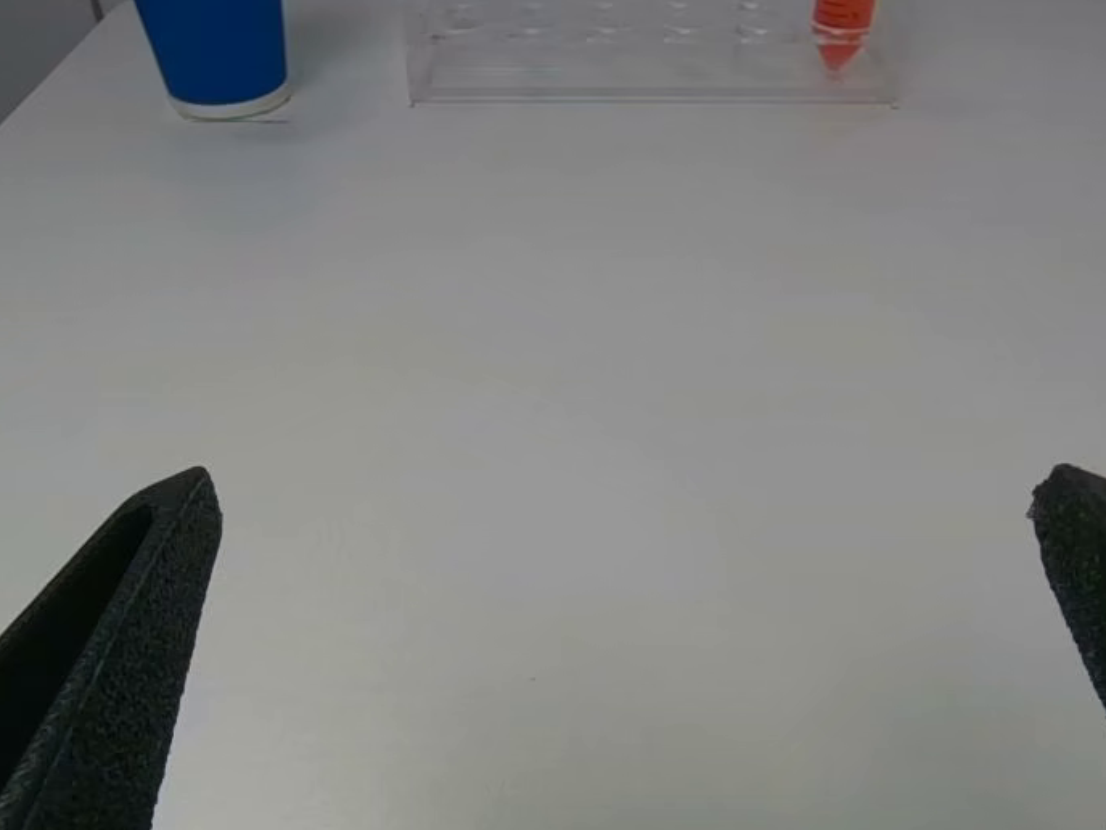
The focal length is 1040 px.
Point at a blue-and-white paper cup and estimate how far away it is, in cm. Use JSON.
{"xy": [229, 45], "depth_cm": 48.3}
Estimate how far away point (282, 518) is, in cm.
30.3
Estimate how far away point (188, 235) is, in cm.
42.7
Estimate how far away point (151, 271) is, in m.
0.41
